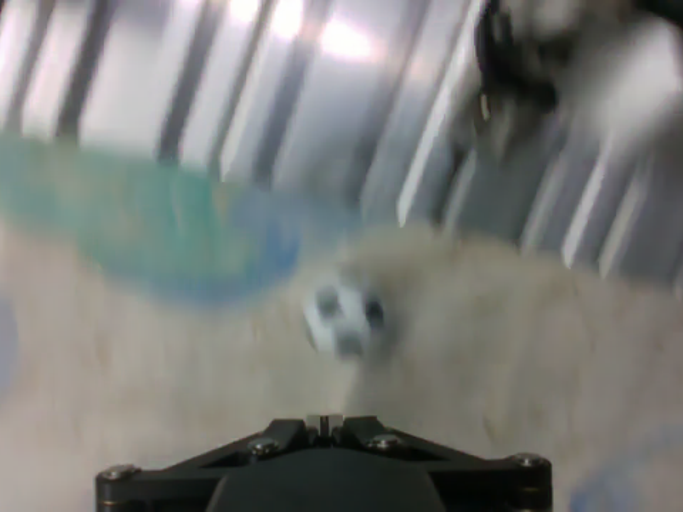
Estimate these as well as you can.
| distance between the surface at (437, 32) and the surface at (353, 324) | 12.9 centimetres |
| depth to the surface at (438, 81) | 27.3 centimetres |
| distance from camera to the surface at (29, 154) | 25.1 centimetres |
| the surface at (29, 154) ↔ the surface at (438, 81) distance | 16.8 centimetres |
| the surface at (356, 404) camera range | 28.2 centimetres |
